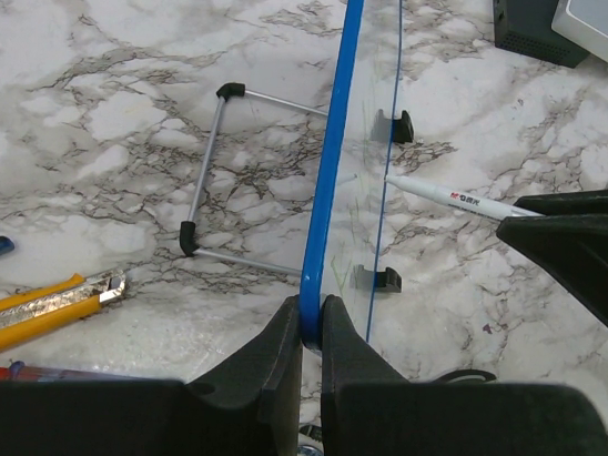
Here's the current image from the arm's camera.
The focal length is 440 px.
Relative to my fingertips, how far to the side is the white marker at (489, 208)?
Answer:
85 millimeters to the right
In which lateral direction, left or right, does the yellow utility knife at (11, 321) sit relative to the gripper?
Answer:
left
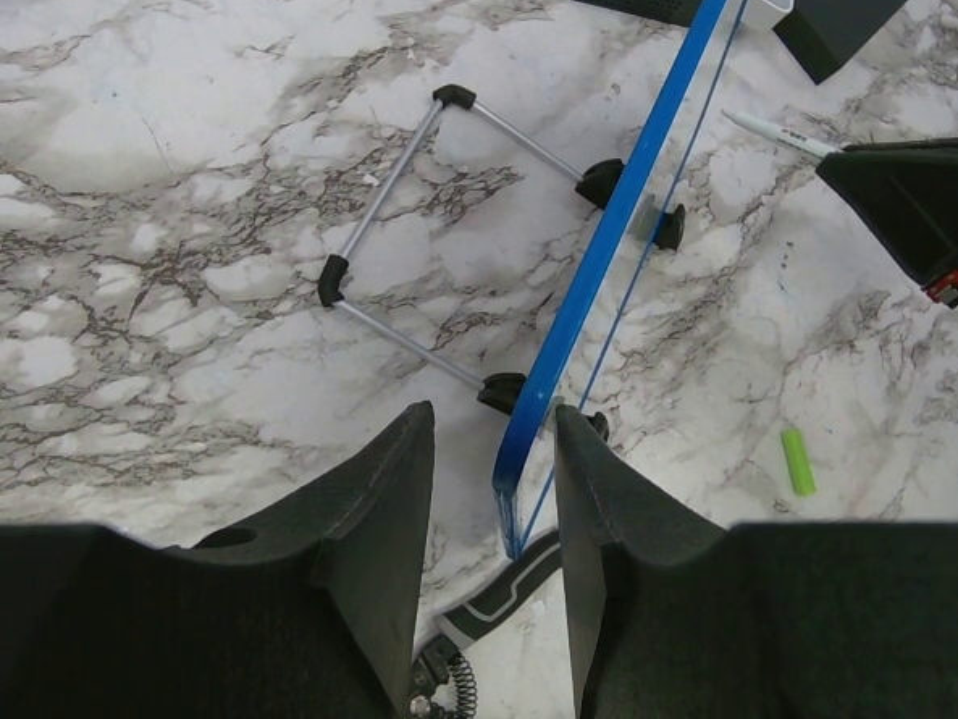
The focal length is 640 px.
Relative to my fingertips, how far to the side is the white marker at (816, 149)?
Answer:
166 millimeters to the right
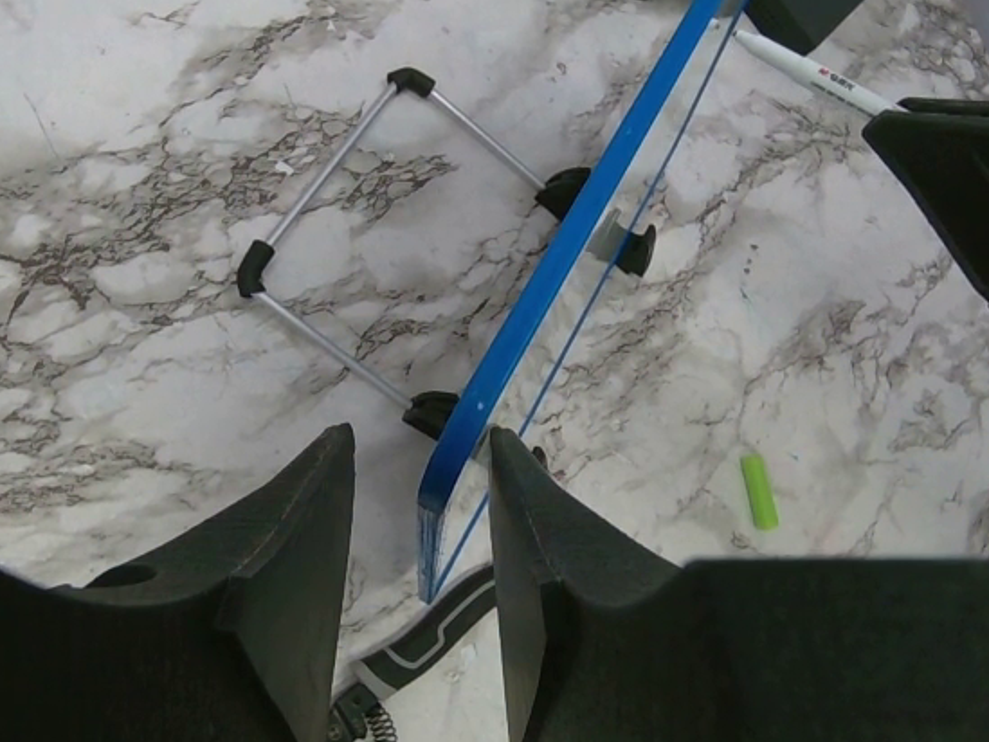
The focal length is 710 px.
Relative to my fingertips, how far to the side is the white marker at (793, 65)?
Answer:
146 millimeters to the right
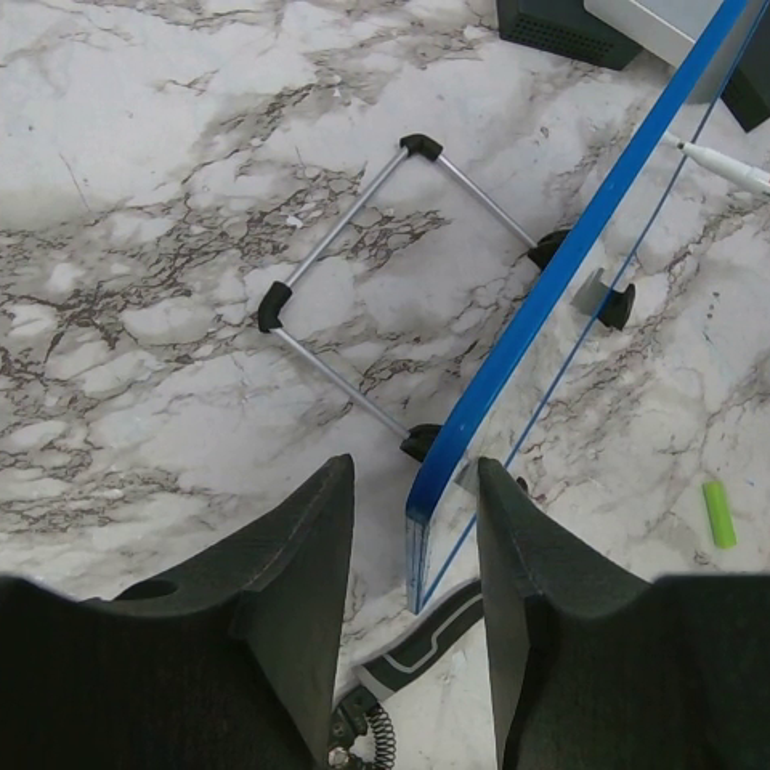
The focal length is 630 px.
Relative to my fingertips, how far to the side is the white marker at (749, 177)?
Answer:
134 millimeters to the right
